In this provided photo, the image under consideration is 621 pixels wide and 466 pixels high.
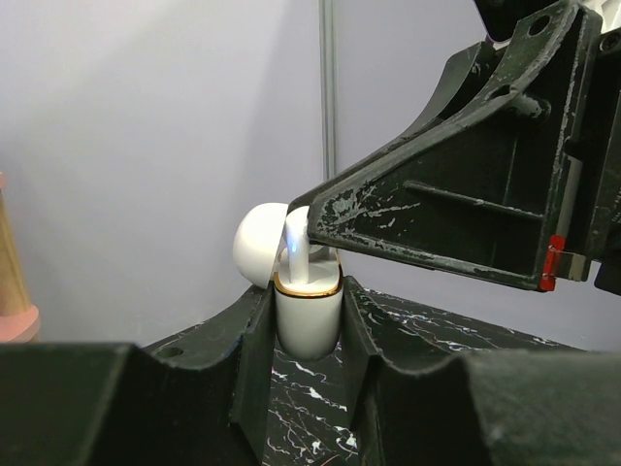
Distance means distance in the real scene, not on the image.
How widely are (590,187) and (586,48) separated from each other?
4.7 cm

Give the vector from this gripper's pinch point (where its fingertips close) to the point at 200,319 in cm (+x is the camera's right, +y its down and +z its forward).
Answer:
(-24.1, 16.2, 67.2)

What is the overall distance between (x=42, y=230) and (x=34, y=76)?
0.735ft

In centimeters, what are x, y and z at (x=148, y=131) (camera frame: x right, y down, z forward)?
(-29.0, -18.7, 66.9)

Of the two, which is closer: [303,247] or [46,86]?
[303,247]

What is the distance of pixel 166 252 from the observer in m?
0.735

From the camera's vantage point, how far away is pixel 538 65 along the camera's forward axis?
122 millimetres

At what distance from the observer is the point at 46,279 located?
23.20 inches

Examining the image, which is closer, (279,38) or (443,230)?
(443,230)

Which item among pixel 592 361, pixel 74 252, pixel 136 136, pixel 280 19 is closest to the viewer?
pixel 592 361

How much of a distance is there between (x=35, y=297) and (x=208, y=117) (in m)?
0.434

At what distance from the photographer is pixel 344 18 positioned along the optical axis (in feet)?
3.000

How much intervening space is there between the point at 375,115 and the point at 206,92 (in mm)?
402

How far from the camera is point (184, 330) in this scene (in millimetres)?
791

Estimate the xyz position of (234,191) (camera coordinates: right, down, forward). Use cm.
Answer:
(-17.0, -9.8, 83.1)

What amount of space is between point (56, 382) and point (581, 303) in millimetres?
870

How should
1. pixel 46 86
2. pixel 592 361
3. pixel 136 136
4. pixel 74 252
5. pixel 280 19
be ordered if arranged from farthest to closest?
pixel 280 19 → pixel 136 136 → pixel 74 252 → pixel 46 86 → pixel 592 361

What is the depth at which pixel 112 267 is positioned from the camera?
662 mm

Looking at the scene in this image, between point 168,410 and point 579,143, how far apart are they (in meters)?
0.149

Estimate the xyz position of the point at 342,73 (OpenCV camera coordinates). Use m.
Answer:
(0.076, -0.413, 0.954)

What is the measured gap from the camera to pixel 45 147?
55.9 cm

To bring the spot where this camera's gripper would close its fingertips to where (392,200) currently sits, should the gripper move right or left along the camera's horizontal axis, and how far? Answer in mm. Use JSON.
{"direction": "right", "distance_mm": 27}

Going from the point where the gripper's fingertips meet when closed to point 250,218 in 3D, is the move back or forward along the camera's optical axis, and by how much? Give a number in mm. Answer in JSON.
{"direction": "back", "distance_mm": 31}

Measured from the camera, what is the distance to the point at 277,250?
0.113 meters

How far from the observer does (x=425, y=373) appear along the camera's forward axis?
42mm

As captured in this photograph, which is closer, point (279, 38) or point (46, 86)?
point (46, 86)

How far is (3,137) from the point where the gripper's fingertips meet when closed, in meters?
0.588
